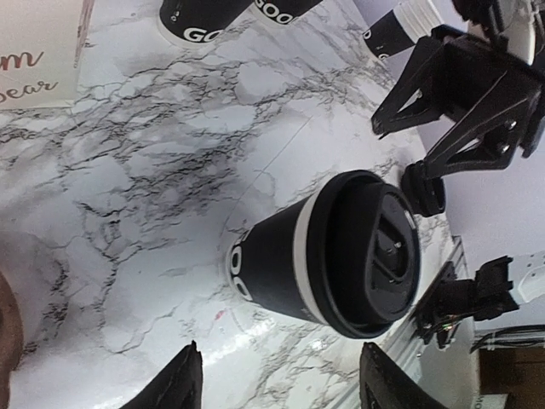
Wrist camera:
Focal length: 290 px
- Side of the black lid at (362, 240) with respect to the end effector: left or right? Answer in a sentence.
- It's right for the black lid at (362, 240).
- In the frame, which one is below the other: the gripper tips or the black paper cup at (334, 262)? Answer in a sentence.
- The gripper tips appear below the black paper cup at (334, 262) in the frame.
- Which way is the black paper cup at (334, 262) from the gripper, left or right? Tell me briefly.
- The black paper cup at (334, 262)? right.
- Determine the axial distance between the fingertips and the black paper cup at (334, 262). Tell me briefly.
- 4.1 cm along the approach axis.
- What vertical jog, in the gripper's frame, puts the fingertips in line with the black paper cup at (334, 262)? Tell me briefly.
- 1.5 cm up relative to the gripper axis.
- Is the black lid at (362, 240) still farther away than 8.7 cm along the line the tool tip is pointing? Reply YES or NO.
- NO
